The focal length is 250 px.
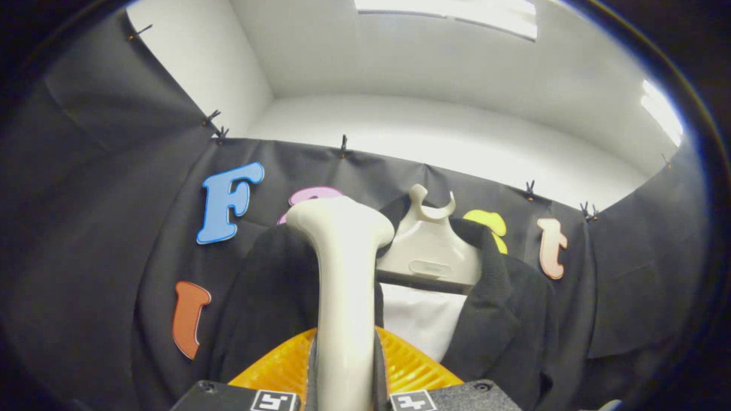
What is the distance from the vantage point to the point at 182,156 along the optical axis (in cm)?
77.4

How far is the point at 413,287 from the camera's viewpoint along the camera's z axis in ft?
0.773

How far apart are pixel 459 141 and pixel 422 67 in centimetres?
82.4

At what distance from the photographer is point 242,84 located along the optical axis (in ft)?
5.562

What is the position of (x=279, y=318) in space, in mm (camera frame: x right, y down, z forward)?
(-77, 115, 188)

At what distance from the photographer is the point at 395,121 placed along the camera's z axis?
1.536m

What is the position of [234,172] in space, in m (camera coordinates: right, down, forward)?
(-0.508, -0.165, 0.861)

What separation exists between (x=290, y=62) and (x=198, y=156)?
5.001ft

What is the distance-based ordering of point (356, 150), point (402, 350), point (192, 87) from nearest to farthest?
point (402, 350) → point (356, 150) → point (192, 87)

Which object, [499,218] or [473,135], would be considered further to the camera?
[473,135]

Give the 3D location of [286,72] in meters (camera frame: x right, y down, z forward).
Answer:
(-0.678, -1.431, 1.862)

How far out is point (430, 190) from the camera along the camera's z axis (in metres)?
0.875

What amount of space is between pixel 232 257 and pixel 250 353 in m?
0.606

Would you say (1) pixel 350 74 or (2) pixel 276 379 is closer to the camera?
(2) pixel 276 379

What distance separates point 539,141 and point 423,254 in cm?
171.2

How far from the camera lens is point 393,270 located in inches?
9.67

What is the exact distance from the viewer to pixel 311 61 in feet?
5.678

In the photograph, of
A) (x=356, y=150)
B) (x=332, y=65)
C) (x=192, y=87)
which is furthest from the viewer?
(x=332, y=65)

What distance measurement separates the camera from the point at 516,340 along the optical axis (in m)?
0.186

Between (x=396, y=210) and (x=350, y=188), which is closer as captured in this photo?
(x=396, y=210)

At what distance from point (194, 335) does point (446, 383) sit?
803mm

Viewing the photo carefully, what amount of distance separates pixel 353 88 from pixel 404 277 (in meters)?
2.051

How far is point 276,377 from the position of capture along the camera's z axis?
6.9 centimetres
